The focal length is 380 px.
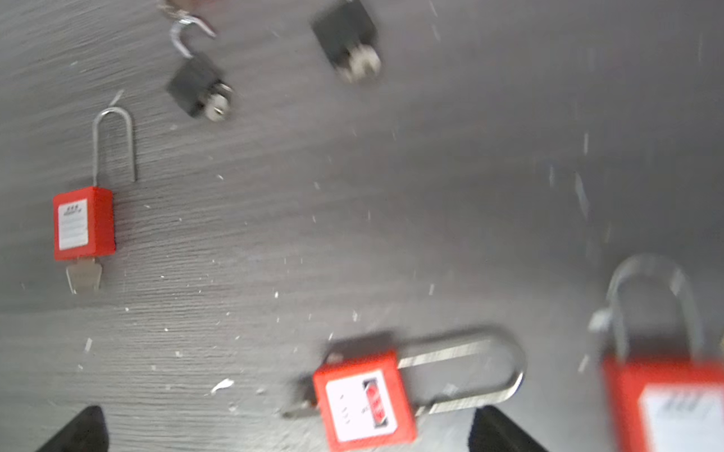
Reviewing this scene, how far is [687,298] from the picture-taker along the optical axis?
0.206m

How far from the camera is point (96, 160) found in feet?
0.849

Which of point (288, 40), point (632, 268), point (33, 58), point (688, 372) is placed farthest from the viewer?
point (33, 58)

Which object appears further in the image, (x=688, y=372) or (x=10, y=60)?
(x=10, y=60)

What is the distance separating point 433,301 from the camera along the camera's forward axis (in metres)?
0.221

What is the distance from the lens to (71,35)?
0.271 meters

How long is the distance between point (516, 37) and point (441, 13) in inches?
1.70

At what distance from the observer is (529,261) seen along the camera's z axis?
0.707 ft

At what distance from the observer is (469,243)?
0.220 metres

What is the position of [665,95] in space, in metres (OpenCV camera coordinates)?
(0.143, -0.060, 0.212)

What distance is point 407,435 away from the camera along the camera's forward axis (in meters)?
0.201

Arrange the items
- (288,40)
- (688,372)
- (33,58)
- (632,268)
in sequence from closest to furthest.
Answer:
(688,372)
(632,268)
(288,40)
(33,58)

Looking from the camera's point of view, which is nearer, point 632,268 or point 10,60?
point 632,268

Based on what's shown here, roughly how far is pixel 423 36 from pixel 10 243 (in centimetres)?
35.0

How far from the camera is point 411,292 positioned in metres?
0.223

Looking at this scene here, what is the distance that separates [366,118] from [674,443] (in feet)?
0.643

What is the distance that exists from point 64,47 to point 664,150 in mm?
409

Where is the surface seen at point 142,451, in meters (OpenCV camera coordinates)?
(-0.150, 0.144, 0.240)

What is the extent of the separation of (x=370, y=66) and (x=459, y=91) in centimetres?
5.3

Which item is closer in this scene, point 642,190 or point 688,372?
point 688,372

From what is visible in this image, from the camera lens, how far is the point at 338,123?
0.768 feet

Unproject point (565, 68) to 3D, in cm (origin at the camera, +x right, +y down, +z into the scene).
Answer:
(10.3, -7.8, 21.9)

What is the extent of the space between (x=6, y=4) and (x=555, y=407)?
1.658 ft
